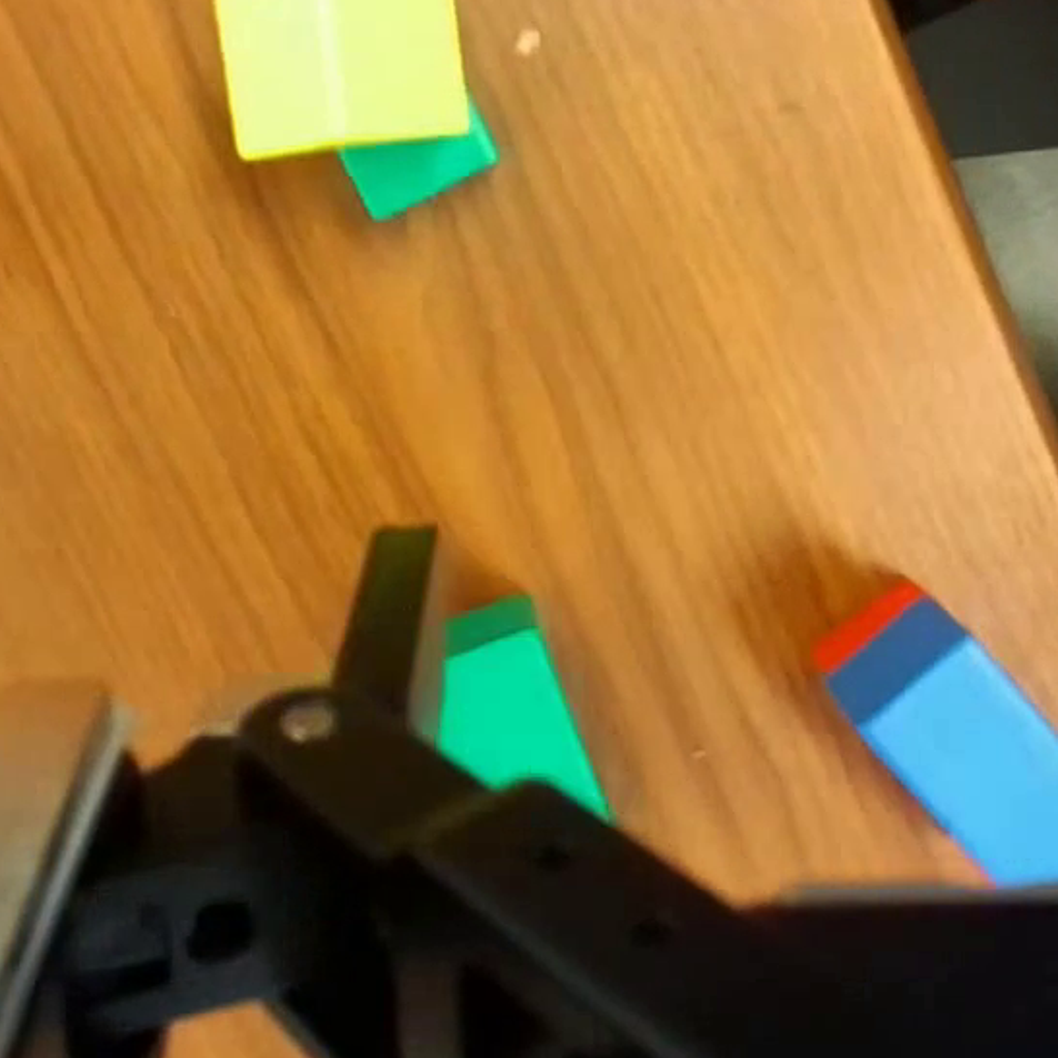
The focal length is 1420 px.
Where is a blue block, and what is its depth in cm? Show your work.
Location: (1002, 758)
Edges: (922, 807), (1036, 708)
Span in pixels = √((1036 - 922)² + (807 - 708)²) = 151 px
Real span ≈ 3.2 cm
Depth = focal length · real span / span in pixels = 1420 · 3.2 / 151 = 30.1 cm
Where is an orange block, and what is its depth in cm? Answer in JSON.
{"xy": [867, 628], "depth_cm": 32.3}
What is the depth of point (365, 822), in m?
0.097
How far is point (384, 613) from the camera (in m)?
0.132
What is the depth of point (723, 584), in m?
0.330
